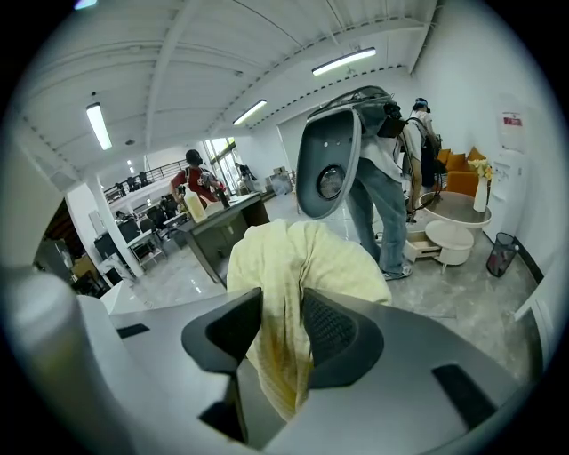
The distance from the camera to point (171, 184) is 1.31 metres.
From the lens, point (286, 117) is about 3.72 metres away.
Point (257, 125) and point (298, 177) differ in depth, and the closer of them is point (298, 177).
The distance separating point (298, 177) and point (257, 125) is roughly 5.22 metres.
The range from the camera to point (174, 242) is 3.27 metres.
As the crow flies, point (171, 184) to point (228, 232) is 0.95 metres.
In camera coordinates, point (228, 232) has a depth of 1.45 metres.
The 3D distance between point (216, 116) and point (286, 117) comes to 2.20 metres.
